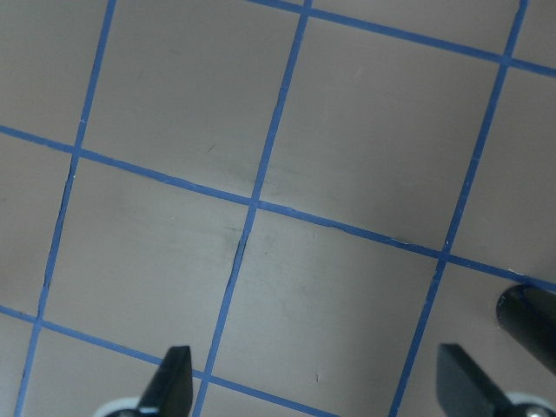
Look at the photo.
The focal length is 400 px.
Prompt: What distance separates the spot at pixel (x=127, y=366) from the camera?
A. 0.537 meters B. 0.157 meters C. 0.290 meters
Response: A

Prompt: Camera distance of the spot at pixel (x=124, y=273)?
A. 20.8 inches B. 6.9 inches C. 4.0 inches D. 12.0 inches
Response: A

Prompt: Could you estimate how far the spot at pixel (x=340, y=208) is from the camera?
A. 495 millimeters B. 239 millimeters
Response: A

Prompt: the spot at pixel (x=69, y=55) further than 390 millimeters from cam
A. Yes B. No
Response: A

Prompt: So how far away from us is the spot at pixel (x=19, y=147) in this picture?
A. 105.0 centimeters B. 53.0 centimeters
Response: B

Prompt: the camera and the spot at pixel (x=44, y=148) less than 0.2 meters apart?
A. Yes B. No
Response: B

